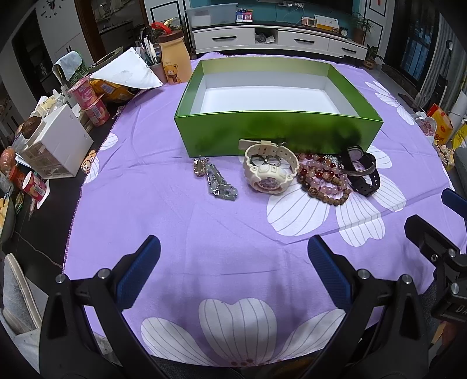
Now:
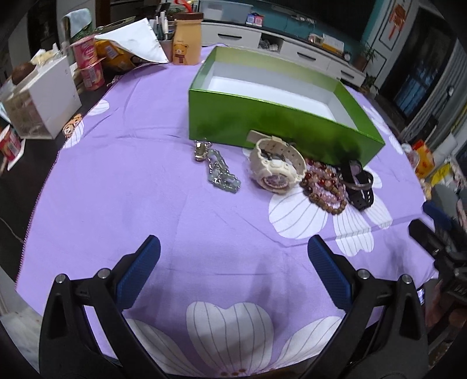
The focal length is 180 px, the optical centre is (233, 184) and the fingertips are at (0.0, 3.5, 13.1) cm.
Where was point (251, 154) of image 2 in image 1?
[244, 162]
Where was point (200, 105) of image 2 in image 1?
[190, 128]
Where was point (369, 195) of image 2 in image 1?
[376, 178]
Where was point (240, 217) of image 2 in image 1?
[240, 222]
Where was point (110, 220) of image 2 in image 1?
[131, 238]
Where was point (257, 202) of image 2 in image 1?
[255, 205]
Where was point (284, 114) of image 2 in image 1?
[271, 117]
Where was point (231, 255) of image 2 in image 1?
[234, 256]
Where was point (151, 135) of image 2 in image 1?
[157, 159]
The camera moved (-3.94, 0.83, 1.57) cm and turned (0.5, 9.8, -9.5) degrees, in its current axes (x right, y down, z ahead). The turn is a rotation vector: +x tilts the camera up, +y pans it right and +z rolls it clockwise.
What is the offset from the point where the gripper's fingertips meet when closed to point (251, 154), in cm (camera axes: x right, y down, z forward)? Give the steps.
Same point in image 1: (244, 162)
Lens distortion: small
With the camera's turn undone = (244, 162) rotated by (-0.5, -9.8, 9.5) degrees = (217, 163)
Disparity in x = 217 - 251 = -34 px
Pixels from centre = 217 - 233 = -16 px
Depth = (focal length * move right - pixels from centre * move ahead) / disparity = (180 * (-3.94) - (-16) * 1.57) / (-34) = (-709.2 - (-25.12)) / (-34) = -684.08 / (-34) = 20.1 cm
Right of the camera: about 2.1 cm
Down from the camera: about -3.5 cm
From the fingertips = (right, down, depth) - fingertips = (2.1, -3.5, 20.1) - (0.0, 3.5, 13.1) = (2.1, -7.0, 7.0) cm
If I closed now, would that point be between the fingertips? no
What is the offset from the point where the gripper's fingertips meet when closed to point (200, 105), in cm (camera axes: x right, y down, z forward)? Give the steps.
Same point in image 1: (190, 128)
Lens distortion: small
With the camera's turn undone = (190, 128) rotated by (-0.5, -9.8, 9.5) degrees = (167, 118)
Disparity in x = 167 - 200 = -33 px
Pixels from centre = 167 - 233 = -66 px
Depth = (focal length * move right - pixels from centre * move ahead) / disparity = (180 * (-3.94) - (-66) * 1.57) / (-33) = (-709.2 - (-103.62)) / (-33) = -605.58 / (-33) = 18.4 cm
Right of the camera: about -3.7 cm
Down from the camera: about -8.8 cm
From the fingertips = (right, down, depth) - fingertips = (-3.7, -8.8, 18.4) - (0.0, 3.5, 13.1) = (-3.7, -12.3, 5.3) cm
If I closed now, would that point be between the fingertips? no
